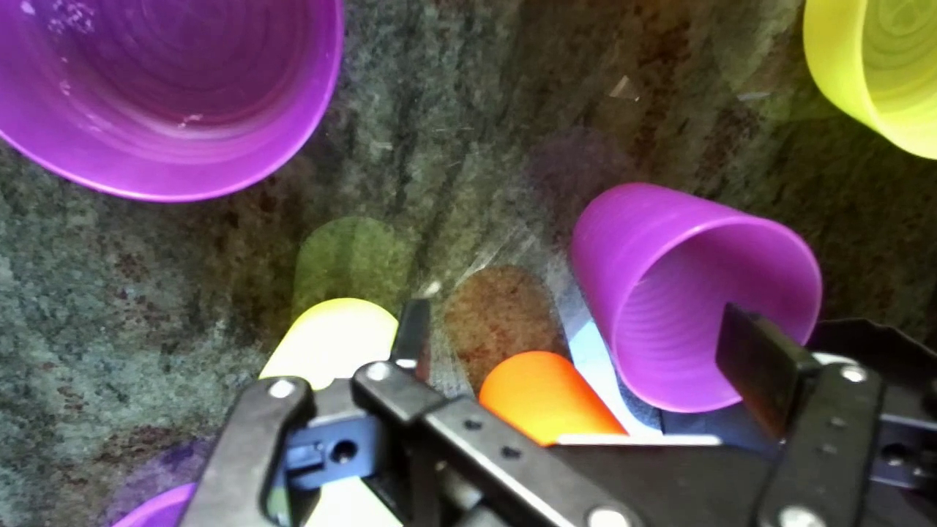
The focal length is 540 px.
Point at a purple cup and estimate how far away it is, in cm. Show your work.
Position in the image: (635, 262)
Edges: (654, 405), (717, 204)
Span in pixels = √((717 − 654)² + (405 − 204)²) = 211 px
Real span ≈ 7.6 cm
Depth = focal length × real span / span in pixels = 540 × 7.6 / 211 = 19.5 cm
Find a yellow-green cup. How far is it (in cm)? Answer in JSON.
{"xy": [857, 59], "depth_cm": 19.4}
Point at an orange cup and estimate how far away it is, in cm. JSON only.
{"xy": [538, 394], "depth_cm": 23.6}
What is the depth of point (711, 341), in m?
0.221
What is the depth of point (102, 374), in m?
0.253
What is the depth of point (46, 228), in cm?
22.3
